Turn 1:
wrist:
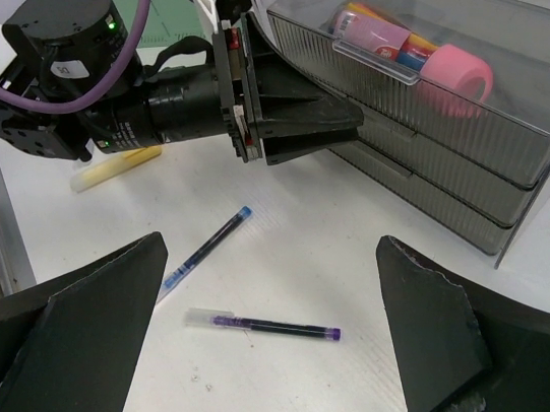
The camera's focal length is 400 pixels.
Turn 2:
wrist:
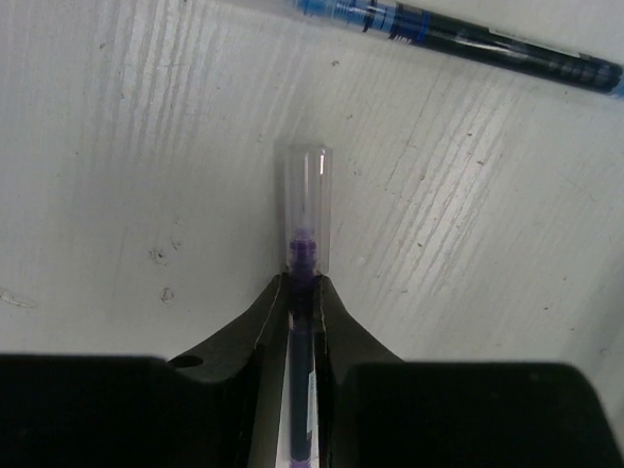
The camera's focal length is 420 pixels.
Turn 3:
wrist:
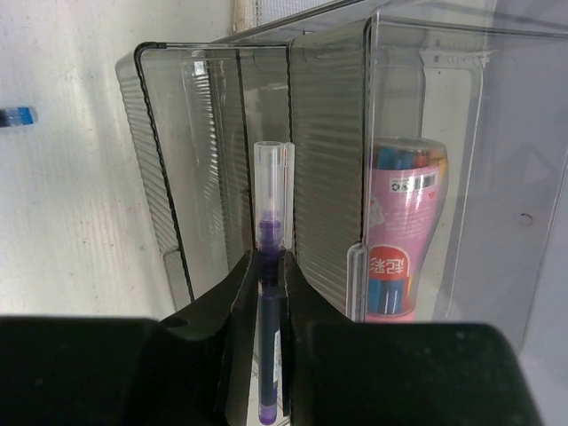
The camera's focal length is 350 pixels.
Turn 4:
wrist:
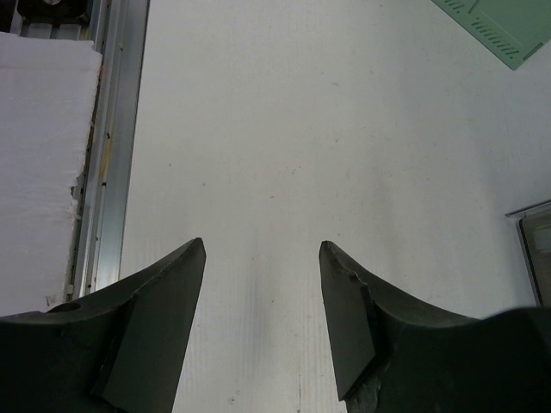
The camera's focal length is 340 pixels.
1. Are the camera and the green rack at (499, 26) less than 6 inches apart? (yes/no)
No
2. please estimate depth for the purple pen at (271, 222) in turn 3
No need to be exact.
About 6 inches from the camera.
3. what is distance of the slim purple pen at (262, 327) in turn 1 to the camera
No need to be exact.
Roughly 14 inches from the viewpoint.
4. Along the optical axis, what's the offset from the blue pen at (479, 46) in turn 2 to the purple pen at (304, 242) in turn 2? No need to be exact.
Around 1 inch, I think.
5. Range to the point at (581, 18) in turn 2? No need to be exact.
Approximately 5 inches.
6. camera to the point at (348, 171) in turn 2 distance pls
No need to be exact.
Its depth is about 5 inches.
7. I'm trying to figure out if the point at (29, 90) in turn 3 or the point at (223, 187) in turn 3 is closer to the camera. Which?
I'd say the point at (29, 90) in turn 3.
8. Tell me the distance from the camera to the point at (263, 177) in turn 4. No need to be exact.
Its depth is about 13 inches.
